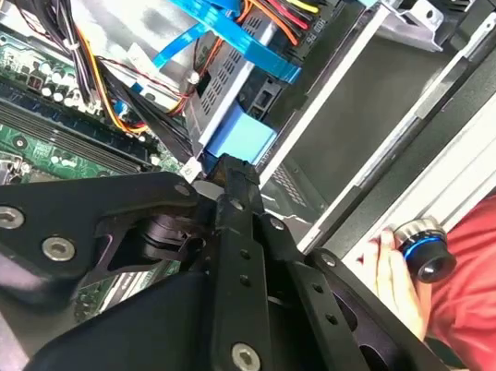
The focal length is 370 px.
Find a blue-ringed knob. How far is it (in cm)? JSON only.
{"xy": [424, 249], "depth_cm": 42.2}
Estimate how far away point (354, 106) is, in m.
0.250
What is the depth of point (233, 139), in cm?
18.5
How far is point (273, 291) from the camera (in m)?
0.106
